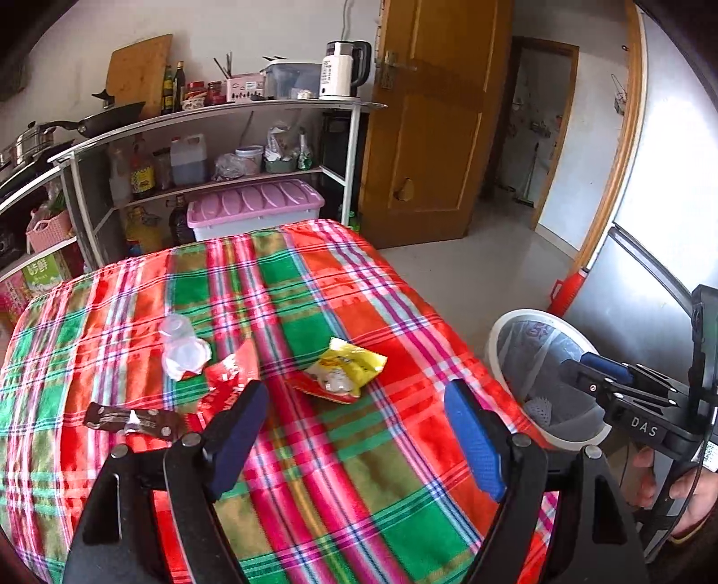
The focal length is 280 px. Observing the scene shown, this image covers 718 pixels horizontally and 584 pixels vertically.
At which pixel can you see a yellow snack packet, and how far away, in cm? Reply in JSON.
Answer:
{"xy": [346, 366], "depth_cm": 20.3}

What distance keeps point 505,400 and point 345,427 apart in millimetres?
142

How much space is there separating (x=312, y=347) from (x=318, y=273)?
0.106 metres

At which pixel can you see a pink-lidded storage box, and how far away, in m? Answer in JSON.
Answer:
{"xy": [256, 207], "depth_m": 0.931}

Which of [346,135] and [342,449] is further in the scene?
[346,135]

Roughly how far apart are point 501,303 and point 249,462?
51.51 inches

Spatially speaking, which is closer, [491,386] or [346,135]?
[491,386]

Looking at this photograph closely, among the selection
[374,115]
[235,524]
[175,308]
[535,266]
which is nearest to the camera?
[235,524]

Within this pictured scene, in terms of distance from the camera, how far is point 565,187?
66.43 inches

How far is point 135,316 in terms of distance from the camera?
22.7cm

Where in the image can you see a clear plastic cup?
(182, 346)

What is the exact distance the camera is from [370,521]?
134 mm

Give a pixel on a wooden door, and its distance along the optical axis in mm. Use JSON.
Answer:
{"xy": [431, 126], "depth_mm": 1035}

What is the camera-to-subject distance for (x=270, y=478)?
0.488 ft

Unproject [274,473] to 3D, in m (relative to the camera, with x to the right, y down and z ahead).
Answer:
(-0.052, 0.107, 0.152)

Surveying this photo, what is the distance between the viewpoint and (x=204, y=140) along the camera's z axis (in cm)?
83.4

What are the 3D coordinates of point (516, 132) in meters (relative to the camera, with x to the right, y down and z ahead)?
(1.858, -2.031, 2.288)

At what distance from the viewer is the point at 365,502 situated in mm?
144

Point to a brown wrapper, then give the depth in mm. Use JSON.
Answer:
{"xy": [130, 420], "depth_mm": 144}

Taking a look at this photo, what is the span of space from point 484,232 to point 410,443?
6.497ft

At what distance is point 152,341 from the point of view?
0.211 meters

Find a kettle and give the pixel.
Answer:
(343, 68)

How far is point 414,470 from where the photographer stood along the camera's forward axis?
0.163 m
